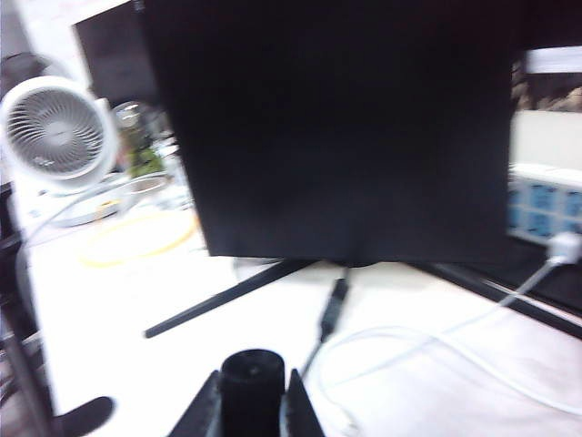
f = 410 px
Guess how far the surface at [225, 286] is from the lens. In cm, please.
55.7

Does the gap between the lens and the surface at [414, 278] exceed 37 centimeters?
yes

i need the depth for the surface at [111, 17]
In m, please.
1.442

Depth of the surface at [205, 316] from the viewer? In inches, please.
20.1

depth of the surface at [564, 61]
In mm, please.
324

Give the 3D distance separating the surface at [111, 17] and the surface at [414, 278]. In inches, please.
56.6

